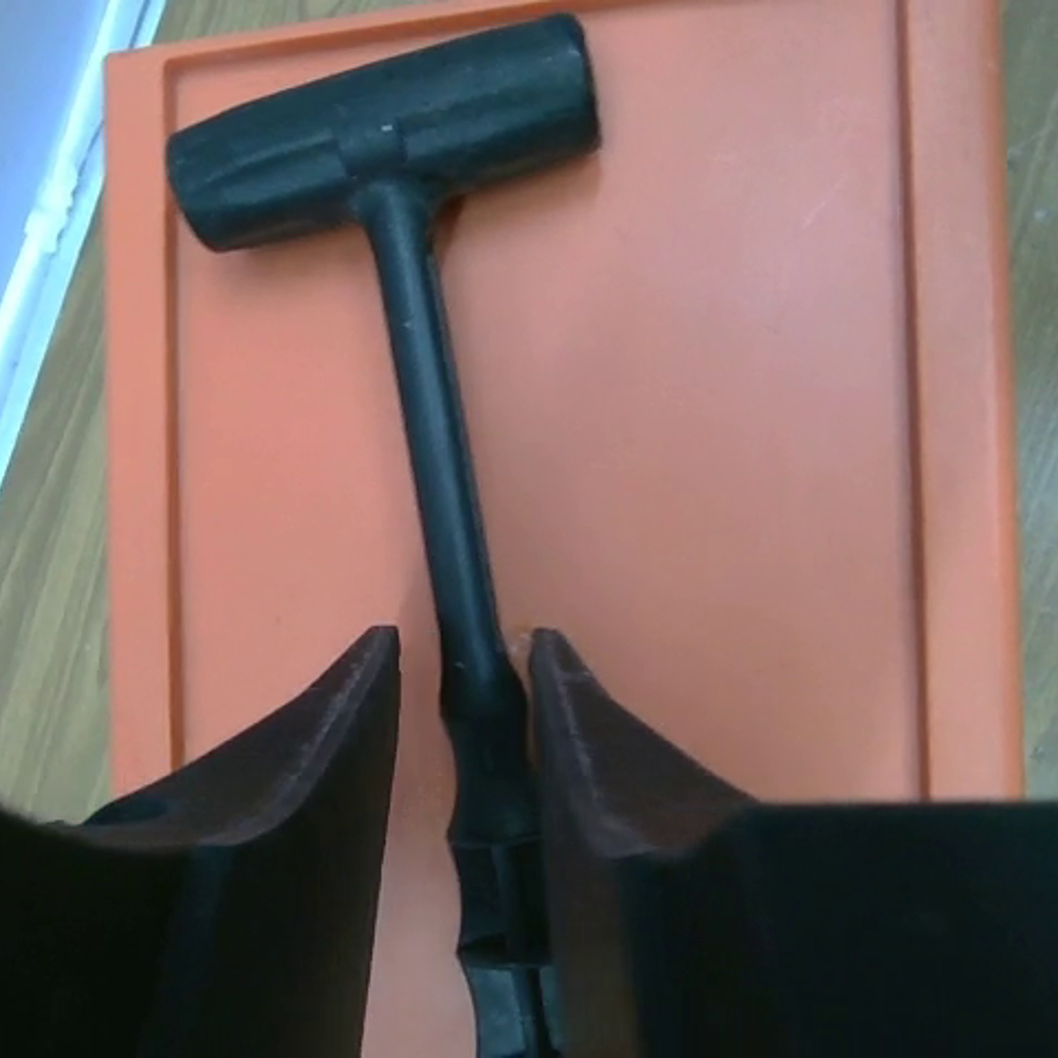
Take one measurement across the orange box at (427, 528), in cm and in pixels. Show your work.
Actual span ≈ 16.1 cm
Endpoints: (111, 538), (1013, 512)
Span in pixels = √((1013 − 111)² + (538 − 512)²) = 902 px
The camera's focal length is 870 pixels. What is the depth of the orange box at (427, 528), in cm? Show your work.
Distance = focal length × actual span ÷ span in pixels = 870 × 16.1 ÷ 902 = 15.5 cm
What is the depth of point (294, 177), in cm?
14.3
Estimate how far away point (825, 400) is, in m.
0.14
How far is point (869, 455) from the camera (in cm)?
14.1
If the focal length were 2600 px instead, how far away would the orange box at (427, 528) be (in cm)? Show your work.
Distance = focal length × actual span ÷ span in pixels = 2600 × 16.1 ÷ 902 = 46.4 cm
